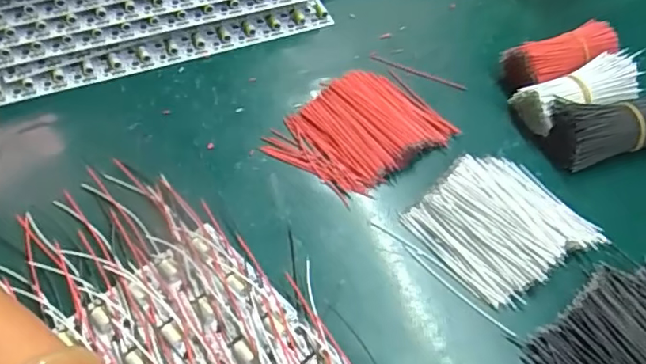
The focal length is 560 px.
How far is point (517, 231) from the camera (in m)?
0.349
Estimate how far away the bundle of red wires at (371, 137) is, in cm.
40.9
